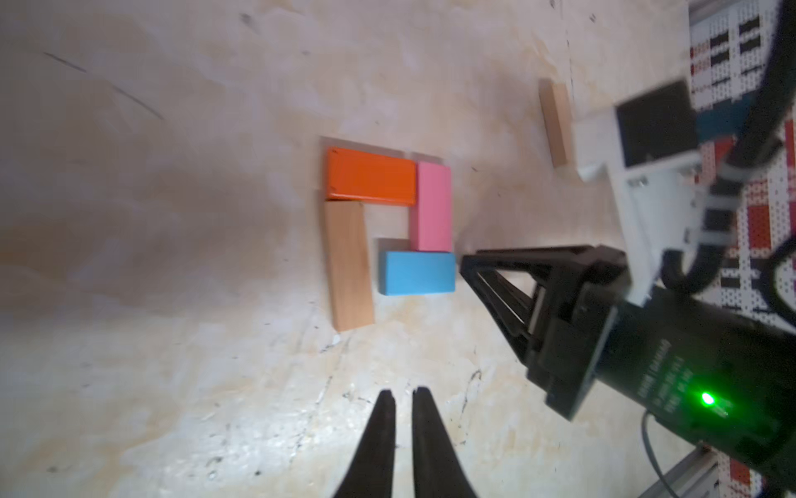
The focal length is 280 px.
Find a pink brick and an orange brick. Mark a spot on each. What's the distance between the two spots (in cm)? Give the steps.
Pink brick: at (429, 220), depth ≈ 20.2 cm
Orange brick: at (366, 177), depth ≈ 17.9 cm
Gap across the image ≈ 4.9 cm
Depth gap = 20.2 − 17.9 = 2.3 cm
Distance = √(gap across the image² + depth gap²) = √(4.9² + 2.3²) = 5.4 cm
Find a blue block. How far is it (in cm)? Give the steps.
Location: (413, 274)
Edge pixels: (417, 252), (417, 294)
Size in pixels = 294 − 252 = 42 px
Real size ≈ 2.8 cm
Distance = focal length × real size ÷ size in pixels = 280 × 2.8 ÷ 42 = 18.7 cm
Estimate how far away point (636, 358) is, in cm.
12.7
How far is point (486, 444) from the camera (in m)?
0.24
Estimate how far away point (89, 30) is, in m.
0.13
